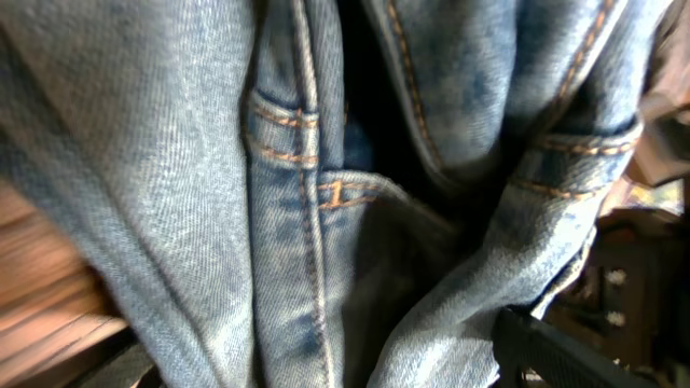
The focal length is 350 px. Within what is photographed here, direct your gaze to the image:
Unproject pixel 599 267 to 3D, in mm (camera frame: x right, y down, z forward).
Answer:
(127, 36, 174)

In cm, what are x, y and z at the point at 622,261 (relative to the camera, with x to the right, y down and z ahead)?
(13.2, 3.2, 16.5)

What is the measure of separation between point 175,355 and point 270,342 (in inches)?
0.80

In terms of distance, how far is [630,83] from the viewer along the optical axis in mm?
63

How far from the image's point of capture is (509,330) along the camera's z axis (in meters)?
0.087

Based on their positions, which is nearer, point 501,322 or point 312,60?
point 312,60

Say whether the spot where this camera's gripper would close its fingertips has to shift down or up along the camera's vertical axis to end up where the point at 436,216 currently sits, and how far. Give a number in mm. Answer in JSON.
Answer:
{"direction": "up", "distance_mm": 28}

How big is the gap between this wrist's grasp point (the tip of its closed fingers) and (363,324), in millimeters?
6

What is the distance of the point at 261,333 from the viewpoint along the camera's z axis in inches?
3.24

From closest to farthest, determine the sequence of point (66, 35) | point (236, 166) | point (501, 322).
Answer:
point (66, 35) → point (236, 166) → point (501, 322)

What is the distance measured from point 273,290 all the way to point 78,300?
0.041 metres

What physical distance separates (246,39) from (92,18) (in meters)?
0.023

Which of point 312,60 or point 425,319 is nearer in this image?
point 312,60

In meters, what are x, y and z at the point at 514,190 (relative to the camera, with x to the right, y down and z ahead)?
(0.037, -0.001, 0.077)

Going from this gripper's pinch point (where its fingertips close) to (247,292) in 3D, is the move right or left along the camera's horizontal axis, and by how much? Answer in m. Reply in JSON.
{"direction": "left", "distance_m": 0.021}

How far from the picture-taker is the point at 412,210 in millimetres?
86

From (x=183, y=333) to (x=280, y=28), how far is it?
64 mm

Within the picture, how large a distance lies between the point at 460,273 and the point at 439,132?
3.5 centimetres

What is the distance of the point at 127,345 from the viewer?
0.068 m

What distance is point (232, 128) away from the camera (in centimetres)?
6.6

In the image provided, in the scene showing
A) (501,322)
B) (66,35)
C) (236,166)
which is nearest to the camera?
(66,35)

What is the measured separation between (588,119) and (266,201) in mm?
65

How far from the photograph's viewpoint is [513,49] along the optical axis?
0.061 m

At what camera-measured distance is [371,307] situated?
9.2 cm

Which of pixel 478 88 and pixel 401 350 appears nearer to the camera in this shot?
pixel 478 88

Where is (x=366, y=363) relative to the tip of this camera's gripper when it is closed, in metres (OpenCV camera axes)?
(0.006, 0.012, 0.000)

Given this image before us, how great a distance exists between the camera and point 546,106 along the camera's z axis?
0.067 m
